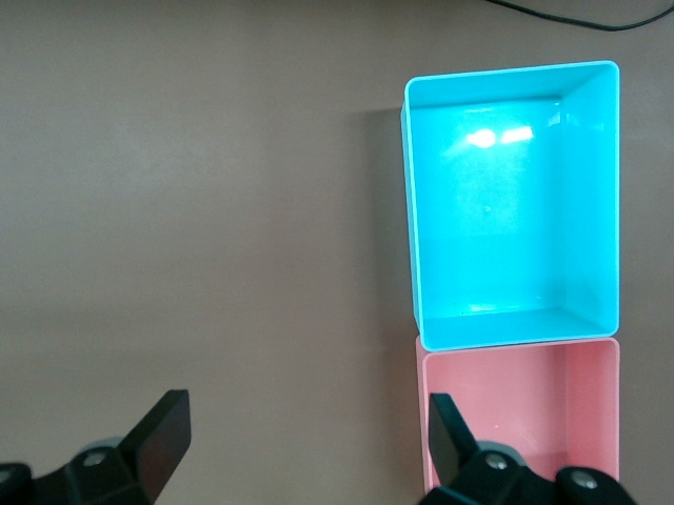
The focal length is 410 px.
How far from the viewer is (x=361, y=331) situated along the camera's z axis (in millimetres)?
591

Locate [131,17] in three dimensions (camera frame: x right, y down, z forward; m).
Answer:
(-0.278, -0.316, 0.538)

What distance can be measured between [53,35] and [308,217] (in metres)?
0.418

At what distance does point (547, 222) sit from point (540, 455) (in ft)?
1.145

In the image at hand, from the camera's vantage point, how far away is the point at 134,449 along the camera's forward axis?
0.113 metres

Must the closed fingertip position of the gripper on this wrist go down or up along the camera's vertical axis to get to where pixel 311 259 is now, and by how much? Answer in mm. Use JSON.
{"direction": "up", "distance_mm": 52}

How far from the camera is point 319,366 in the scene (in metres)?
0.598

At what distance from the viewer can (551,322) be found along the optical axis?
0.540 m

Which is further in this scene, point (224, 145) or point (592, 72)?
point (224, 145)

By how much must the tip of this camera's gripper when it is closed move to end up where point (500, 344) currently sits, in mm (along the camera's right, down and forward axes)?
(208, 51, 333)

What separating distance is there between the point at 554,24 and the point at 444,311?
0.416 meters

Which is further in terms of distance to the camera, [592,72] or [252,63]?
[252,63]

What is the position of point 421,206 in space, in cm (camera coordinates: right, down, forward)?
(11.5, -6.7, 57.3)

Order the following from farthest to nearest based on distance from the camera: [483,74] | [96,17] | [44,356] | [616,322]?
[44,356]
[96,17]
[616,322]
[483,74]

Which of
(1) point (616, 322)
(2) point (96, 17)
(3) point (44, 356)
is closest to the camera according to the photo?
(1) point (616, 322)

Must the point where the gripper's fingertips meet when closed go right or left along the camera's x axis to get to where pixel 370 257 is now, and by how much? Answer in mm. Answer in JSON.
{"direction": "right", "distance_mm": 54}

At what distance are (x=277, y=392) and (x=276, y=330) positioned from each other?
3.76 inches

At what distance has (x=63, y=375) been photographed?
1.974 feet

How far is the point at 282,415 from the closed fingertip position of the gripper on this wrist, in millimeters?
486

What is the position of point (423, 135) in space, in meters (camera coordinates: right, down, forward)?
(0.116, -0.164, 0.559)

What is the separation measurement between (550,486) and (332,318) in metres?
0.493

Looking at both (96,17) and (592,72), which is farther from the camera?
(96,17)

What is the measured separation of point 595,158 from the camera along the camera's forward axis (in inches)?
19.55

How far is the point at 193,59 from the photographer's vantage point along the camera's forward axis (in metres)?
0.544

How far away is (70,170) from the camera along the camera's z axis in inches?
22.20

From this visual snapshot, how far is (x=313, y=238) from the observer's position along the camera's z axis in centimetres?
57.4

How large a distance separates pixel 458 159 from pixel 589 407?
0.384 meters
